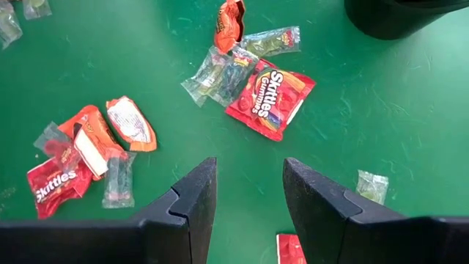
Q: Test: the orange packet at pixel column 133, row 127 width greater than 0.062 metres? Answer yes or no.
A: no
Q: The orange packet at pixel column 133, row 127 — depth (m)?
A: about 0.293 metres
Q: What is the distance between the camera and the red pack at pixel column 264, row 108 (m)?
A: about 0.285 metres
